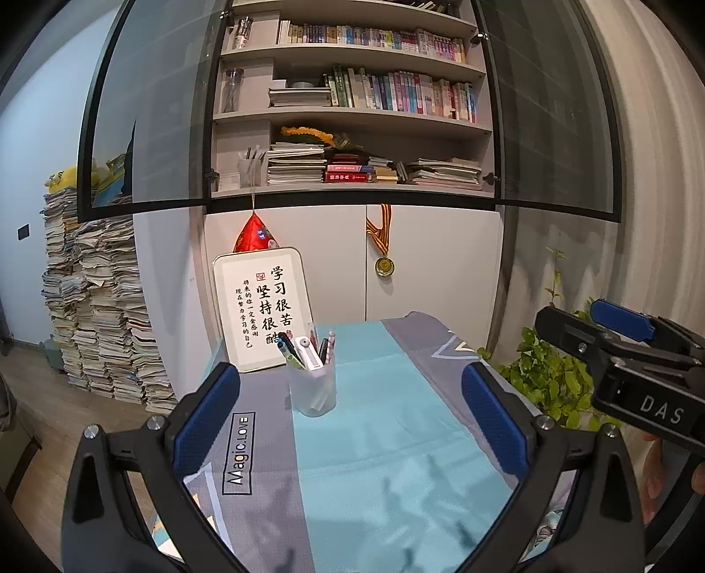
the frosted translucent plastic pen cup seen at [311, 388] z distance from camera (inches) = 14.8
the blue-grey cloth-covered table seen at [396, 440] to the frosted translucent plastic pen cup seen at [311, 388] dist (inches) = 5.8
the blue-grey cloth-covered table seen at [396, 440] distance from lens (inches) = 13.5
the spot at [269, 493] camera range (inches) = 9.8
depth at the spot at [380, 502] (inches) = 9.6
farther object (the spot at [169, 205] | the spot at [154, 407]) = spot at [154, 407]
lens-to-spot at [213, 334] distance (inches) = 33.2
